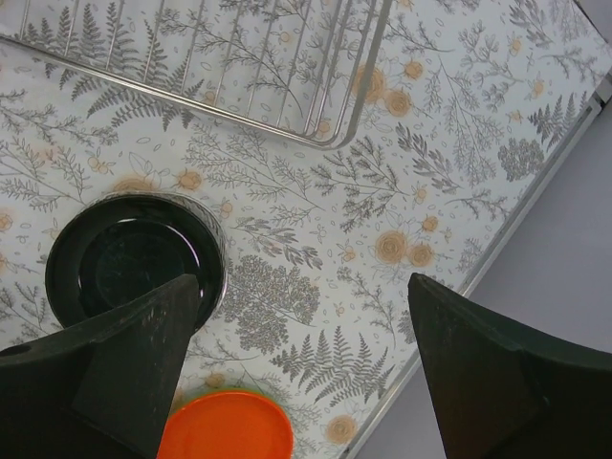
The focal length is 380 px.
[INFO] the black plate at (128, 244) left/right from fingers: 16.4 cm to the left.
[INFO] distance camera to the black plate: 34.7 cm.
